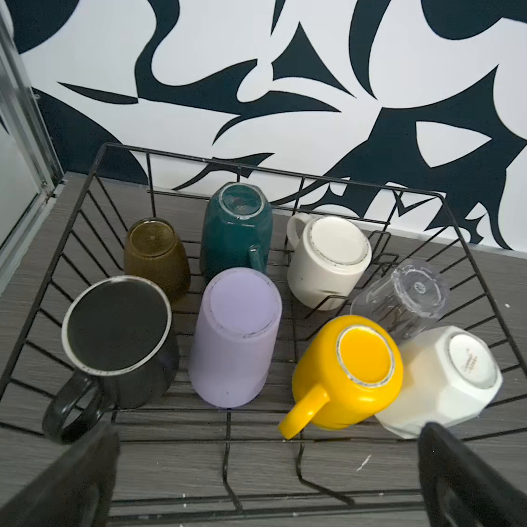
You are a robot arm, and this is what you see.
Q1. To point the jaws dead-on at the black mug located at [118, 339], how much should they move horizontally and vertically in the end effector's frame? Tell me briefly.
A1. You'd move 4.3 in to the left and 2.5 in down.

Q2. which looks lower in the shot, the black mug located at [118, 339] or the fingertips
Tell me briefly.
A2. In the shot, the fingertips appear lower than the black mug located at [118, 339].

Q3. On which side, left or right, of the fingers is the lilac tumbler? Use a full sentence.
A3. In the photo, the lilac tumbler is found to the left of the gripper.

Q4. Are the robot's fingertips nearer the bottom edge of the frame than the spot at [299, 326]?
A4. Yes.

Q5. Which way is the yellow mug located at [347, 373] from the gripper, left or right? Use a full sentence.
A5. The side of the gripper that the yellow mug located at [347, 373] is on is the right.

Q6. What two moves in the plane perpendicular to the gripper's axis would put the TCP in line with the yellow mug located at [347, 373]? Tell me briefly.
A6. It's 2.7 in to the right and 3.6 in down.

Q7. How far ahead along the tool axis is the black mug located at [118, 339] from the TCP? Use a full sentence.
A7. The along-axis distance from the fingertips to the black mug located at [118, 339] works out to 5.0 in.

